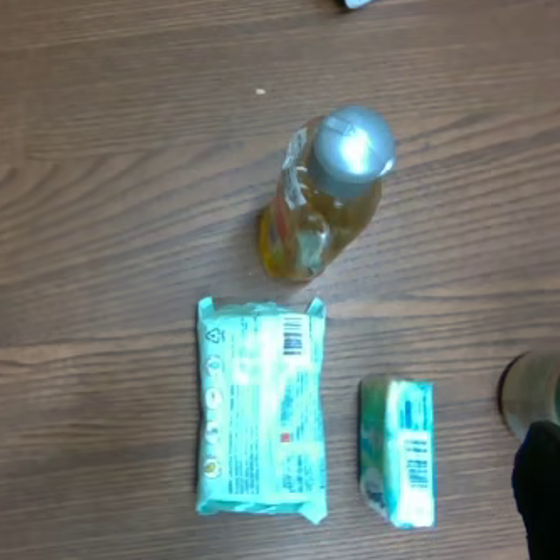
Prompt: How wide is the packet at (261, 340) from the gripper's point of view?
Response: ~6.9 cm

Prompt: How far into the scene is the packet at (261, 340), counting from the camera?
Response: ~32.5 cm

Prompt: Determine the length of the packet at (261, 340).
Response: ~12.1 cm

